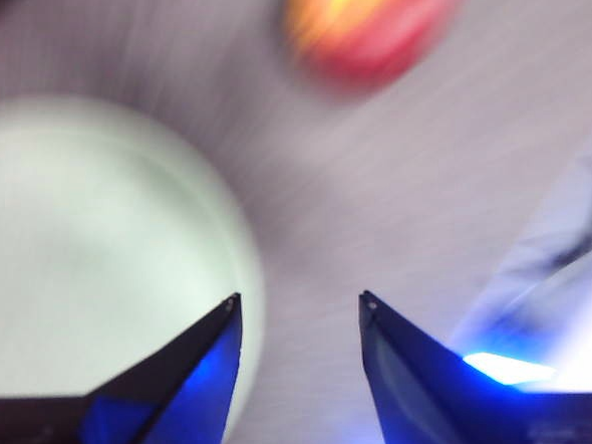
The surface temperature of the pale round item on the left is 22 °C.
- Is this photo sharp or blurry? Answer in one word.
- Blurry
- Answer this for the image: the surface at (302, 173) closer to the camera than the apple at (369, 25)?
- No
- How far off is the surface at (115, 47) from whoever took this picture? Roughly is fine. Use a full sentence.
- The surface at (115, 47) lies at roughly 11 in from the camera.
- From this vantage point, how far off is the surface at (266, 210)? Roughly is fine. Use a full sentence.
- The surface at (266, 210) appears at a camera distance of 10 in.
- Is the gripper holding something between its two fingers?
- No, there is nothing held between the gripper's fingers.
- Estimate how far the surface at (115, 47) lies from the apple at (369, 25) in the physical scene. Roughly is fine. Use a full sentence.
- The actual distance between the apple at (369, 25) and the surface at (115, 47) is close to 6 in.
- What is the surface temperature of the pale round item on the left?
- Its surface temperature is 22 °C.
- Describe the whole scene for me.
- A gripper with two dark fingers that shine blue in places reaches over a greyish surface. A pale, round, dish-like item lies on the left, and a rounded red and yellow object is near the top. On the right there is something pale with a bright blue-white glow.
